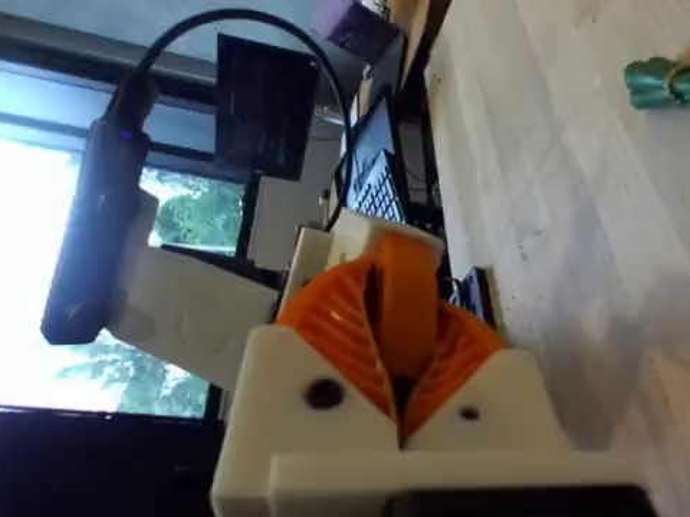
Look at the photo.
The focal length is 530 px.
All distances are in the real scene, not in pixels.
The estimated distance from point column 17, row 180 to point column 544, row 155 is 3.4 meters.
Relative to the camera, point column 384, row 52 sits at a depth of 1.5 meters.
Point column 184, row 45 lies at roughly 3.0 meters from the camera.
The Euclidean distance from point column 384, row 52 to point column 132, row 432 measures 1.2 meters.
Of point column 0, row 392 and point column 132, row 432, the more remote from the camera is point column 0, row 392.
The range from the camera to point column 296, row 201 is 2.9 meters.
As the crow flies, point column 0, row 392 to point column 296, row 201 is 1.8 meters.
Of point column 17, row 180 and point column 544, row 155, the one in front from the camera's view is point column 544, row 155.
